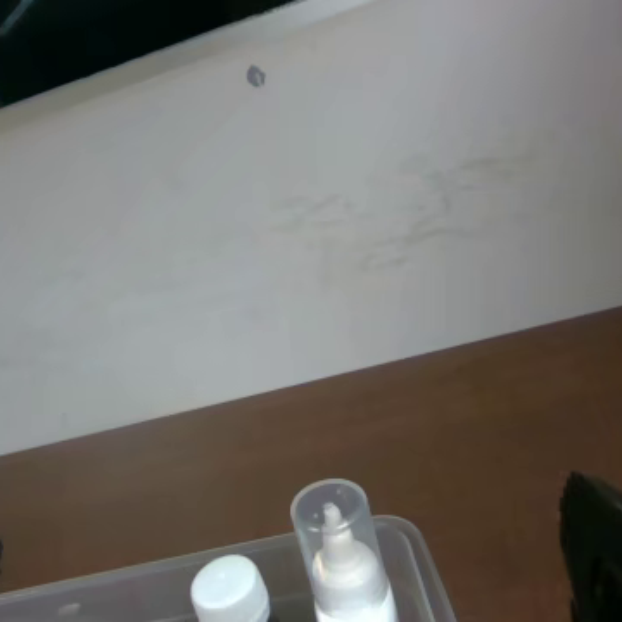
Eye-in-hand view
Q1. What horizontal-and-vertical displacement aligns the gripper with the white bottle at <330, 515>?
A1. 31mm to the right, 86mm down.

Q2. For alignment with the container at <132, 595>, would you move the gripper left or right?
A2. Left.

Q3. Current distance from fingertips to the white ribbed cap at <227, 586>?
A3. Around 156mm.

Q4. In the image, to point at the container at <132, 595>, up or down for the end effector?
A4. Down.

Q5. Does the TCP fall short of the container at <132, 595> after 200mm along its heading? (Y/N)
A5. N.

